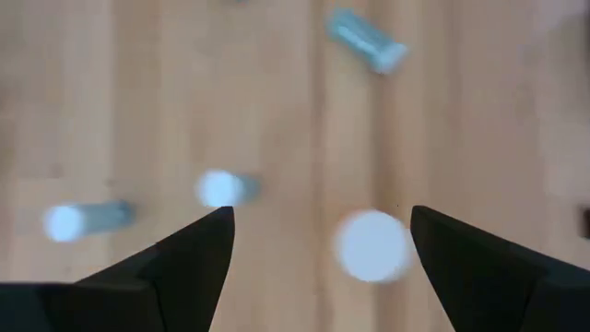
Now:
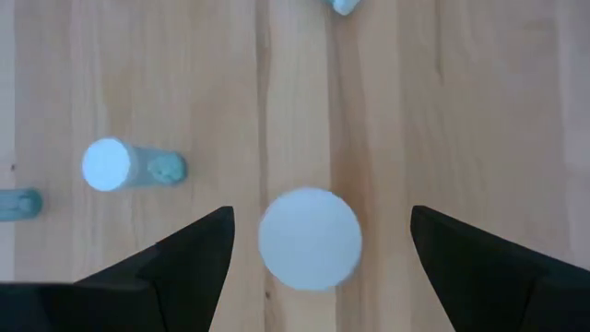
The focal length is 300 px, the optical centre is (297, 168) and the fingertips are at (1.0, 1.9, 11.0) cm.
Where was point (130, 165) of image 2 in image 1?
[231, 188]
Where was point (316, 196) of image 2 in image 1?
[381, 219]
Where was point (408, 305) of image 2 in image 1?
[432, 302]
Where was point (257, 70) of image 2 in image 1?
[314, 115]
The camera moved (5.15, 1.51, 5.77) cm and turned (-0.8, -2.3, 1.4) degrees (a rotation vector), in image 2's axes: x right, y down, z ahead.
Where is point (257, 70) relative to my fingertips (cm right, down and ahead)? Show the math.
Same point in image 1: (314, 115)
Lens distortion: small
With the camera's turn undone = (314, 115) rotated by (0.8, 2.3, -1.4) degrees = (325, 110)
Disparity in x = 325 − 257 = 68 px
Pixels from centre = 325 − 297 = 28 px
Depth = (focal length × move right − pixels from centre × move ahead) ÷ disparity = (300 × 5.15 − 28 × 5.77) ÷ 68 = (1545 − 161.56) ÷ 68 = 1383.44 ÷ 68 = 20.3 cm
Right of the camera = (x − centre x) × depth ÷ focal length = (257 − 297) × 20.3 ÷ 300 = -2.7 cm
Down from the camera = (y − centre y) × depth ÷ focal length = (70 − 168) × 20.3 ÷ 300 = -6.6 cm
From the fingertips = (right, down, depth) − fingertips = (-2.7, -6.6, 20.3) − (1.0, 1.9, 11.0) = (-3.7, -8.5, 9.3) cm
Would the fingertips close on that exact spot? no
